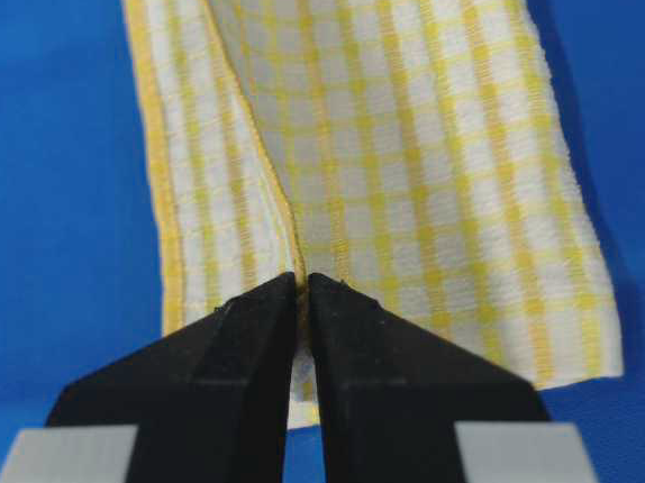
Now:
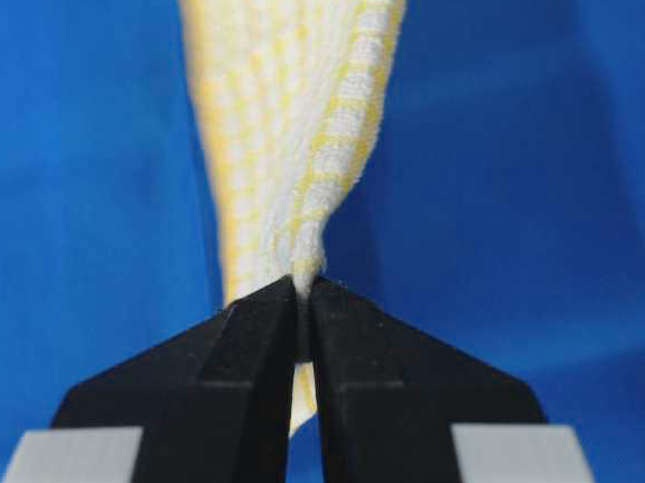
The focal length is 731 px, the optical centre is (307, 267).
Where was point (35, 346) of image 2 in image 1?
[82, 264]
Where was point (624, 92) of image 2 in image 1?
out of view
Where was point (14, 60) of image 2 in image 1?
out of view
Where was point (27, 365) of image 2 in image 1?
[74, 288]
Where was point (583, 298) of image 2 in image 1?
out of view
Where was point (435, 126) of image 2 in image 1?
out of view
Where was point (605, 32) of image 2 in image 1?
out of view
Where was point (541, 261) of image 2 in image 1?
out of view
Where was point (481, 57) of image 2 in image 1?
out of view
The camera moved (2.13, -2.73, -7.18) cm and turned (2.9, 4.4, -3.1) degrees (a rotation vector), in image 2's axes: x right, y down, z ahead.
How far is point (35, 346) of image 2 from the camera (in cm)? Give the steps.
Match in image 1: (82, 264)
Lens distortion: small
With the camera's turn undone = (82, 264) rotated by (-2.9, -4.4, 3.1) degrees = (18, 287)
Shift in y = 287 − 346 = -59 px
Pixels from centre = 287 − 267 = 20 px
Depth = (focal length × move down − pixels from centre × move ahead) ÷ shift = (731 × (-2.73) − 20 × (-7.18)) ÷ (-59) = (-1995.63 − (-143.6)) ÷ (-59) = -1852.03 ÷ (-59) = 31.4 cm
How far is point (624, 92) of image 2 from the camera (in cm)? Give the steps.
Match in image 1: out of view, so can't triangulate
Depth by eye ≈ 30.4 cm
